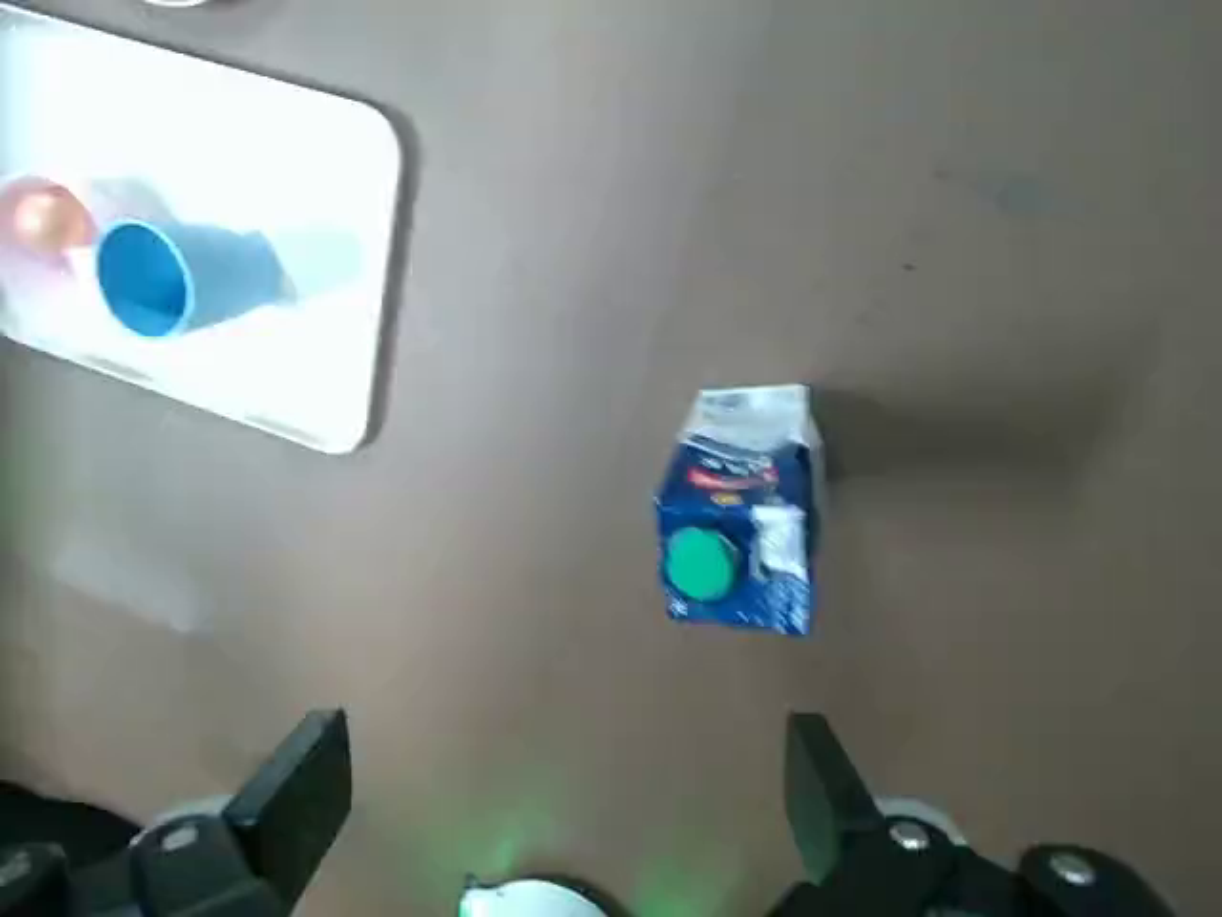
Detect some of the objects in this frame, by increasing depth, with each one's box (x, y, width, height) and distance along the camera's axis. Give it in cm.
- blue milk carton: [655, 386, 168, 248]; 31.0 cm
- white tray: [0, 4, 401, 449]; 53.3 cm
- blue plastic cup: [95, 220, 189, 118]; 53.8 cm
- pink cup: [0, 174, 164, 122]; 57.3 cm

